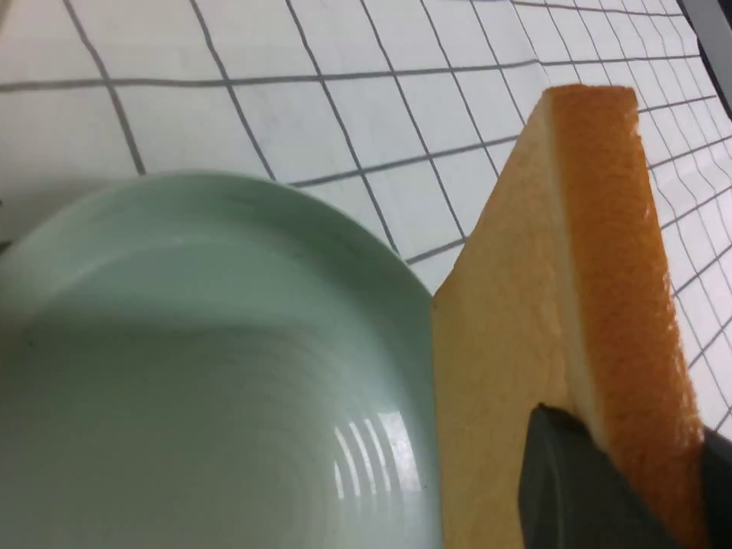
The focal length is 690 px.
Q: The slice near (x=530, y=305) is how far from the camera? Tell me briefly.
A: 11.8 centimeters, roughly.
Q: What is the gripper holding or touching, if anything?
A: A tan slice with an orange-brown edge, like bread
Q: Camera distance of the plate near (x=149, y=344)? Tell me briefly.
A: Approximately 17.8 centimeters.
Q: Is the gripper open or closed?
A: Closed on something
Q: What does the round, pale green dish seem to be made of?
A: It looks like a smooth, shiny material such as glazed ceramic.
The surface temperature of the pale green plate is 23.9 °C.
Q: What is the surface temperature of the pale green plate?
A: The surface temperature of the plate is 23.9 °C.
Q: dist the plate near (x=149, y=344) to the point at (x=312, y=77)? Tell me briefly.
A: Roughly 13.3 centimeters.
